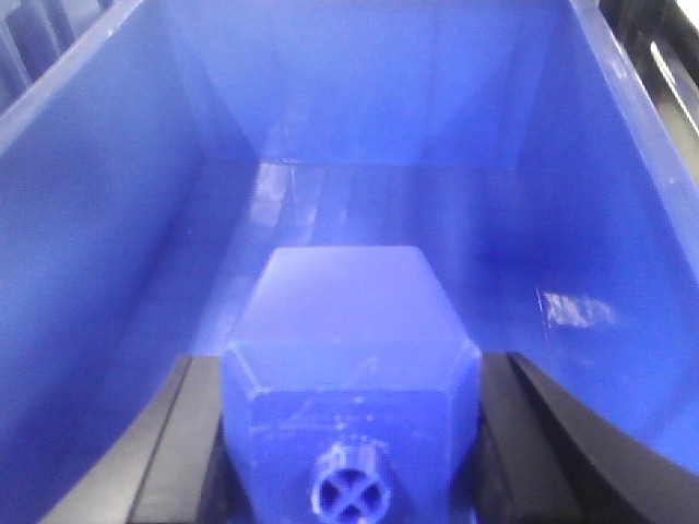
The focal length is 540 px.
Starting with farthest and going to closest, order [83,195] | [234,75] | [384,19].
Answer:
[234,75]
[384,19]
[83,195]

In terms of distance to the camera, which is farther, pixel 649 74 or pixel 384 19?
pixel 649 74

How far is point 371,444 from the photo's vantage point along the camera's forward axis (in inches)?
3.15

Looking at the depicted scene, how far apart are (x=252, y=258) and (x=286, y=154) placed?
0.134 metres

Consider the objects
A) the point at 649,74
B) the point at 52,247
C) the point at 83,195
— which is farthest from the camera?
the point at 649,74

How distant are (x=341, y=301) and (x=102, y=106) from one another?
0.326 m

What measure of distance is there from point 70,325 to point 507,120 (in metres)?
0.388

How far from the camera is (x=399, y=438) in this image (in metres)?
0.081

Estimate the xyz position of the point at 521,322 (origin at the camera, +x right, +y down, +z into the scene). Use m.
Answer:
(0.124, 0.056, 0.394)

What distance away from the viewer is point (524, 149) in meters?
0.494

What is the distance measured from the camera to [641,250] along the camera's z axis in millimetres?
261

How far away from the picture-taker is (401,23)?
0.449 metres

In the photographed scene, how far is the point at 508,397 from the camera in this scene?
96mm

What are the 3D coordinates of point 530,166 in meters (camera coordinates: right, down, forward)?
(0.155, -0.068, 0.470)

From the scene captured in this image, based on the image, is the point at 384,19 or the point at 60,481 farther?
the point at 384,19

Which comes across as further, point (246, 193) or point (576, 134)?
point (246, 193)

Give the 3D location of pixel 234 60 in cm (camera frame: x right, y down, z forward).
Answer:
(-10.2, -16.2, 47.8)

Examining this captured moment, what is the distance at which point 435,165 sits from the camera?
0.529 m

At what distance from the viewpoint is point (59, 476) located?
1.059ft

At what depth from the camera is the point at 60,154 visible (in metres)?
0.321

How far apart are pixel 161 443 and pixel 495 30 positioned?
443 mm

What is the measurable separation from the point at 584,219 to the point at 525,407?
27.3 cm

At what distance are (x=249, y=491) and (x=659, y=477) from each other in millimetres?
57
